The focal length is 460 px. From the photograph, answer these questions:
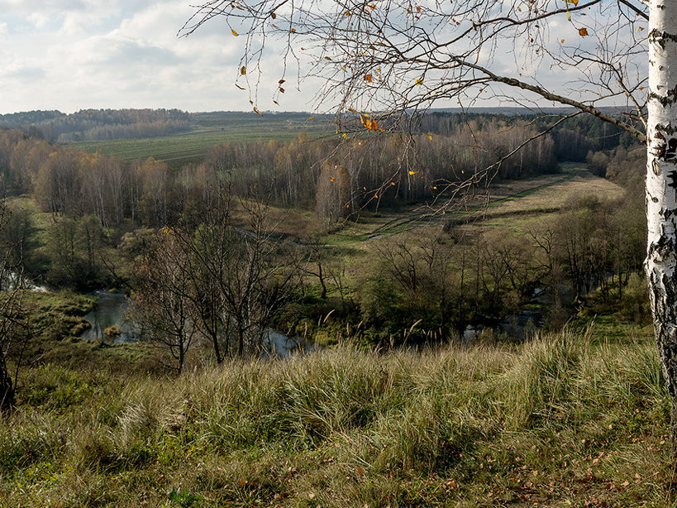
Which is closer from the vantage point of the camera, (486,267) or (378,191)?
(378,191)

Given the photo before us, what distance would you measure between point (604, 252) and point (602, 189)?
63.1 feet

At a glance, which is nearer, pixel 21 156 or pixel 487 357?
pixel 487 357

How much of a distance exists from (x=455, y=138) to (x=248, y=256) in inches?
502

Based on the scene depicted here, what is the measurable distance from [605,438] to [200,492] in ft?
11.0

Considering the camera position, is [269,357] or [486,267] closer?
[269,357]

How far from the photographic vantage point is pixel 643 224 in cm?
2666

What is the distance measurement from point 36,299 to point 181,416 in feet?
106

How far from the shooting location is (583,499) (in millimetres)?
3074

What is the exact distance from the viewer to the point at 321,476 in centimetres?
379

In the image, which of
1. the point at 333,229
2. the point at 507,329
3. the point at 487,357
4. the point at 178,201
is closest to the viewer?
the point at 487,357

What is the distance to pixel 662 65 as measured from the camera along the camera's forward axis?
2532 millimetres

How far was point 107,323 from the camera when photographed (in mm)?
32671

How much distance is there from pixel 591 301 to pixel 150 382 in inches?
1245

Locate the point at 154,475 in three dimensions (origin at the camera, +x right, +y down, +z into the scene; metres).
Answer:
(-1.54, 1.89, 4.23)

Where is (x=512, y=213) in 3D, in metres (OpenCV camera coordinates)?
(15.70, -3.67, 39.51)

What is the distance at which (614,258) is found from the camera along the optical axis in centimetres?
3000

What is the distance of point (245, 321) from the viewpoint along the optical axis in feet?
48.9

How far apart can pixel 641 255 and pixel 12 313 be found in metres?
32.0

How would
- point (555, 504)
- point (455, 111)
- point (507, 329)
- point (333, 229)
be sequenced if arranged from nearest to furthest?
point (555, 504) < point (455, 111) < point (507, 329) < point (333, 229)

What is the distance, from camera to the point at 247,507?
11.8 ft

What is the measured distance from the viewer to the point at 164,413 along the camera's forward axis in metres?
5.36

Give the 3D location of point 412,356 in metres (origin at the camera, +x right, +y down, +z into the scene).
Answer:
(1.03, 1.38, 6.21)
